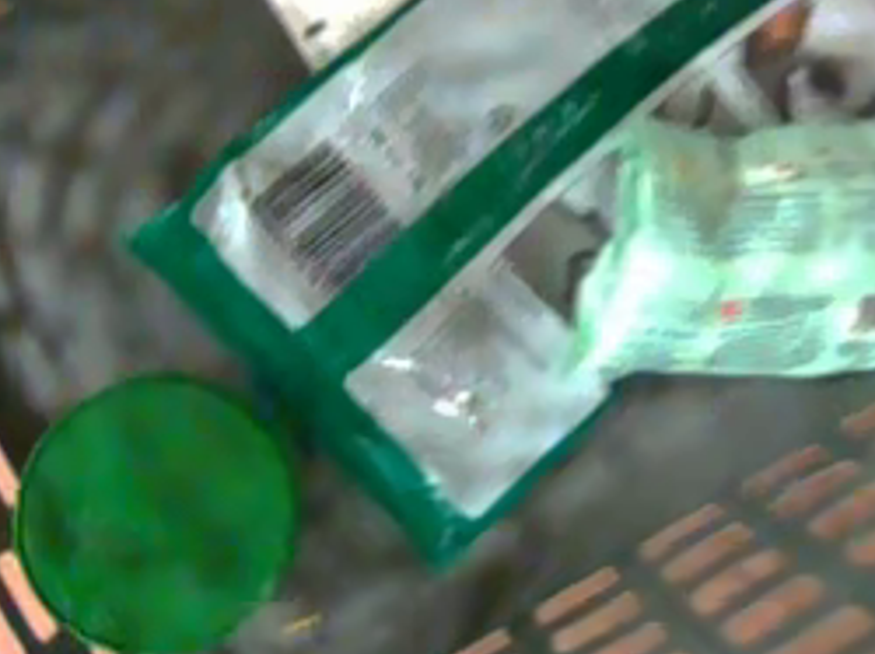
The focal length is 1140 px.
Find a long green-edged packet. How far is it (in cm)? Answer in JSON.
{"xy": [638, 71], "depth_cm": 34.1}
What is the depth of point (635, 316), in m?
0.314
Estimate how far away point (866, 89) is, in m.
0.353
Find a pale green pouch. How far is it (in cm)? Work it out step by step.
Position in the image: (761, 250)
Edge pixels: (739, 134), (754, 375)
Span in the image = sqrt((754 - 739)**2 + (375 - 134)**2) = 241 px
Physical span ~ 7.2 cm
Distance = focal length * physical span / span in the image = 1140 * 7.2 / 241 = 34.1 cm
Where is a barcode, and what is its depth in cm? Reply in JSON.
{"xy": [320, 204], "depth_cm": 33.2}
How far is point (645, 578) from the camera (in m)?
0.323
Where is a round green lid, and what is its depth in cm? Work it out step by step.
Position in the image: (155, 512)
Edge pixels: (56, 616), (254, 418)
Span in the image = sqrt((254 - 56)**2 + (616 - 418)**2) = 280 px
Physical span ~ 6.6 cm
Distance = focal length * physical span / span in the image = 1140 * 6.6 / 280 = 26.9 cm
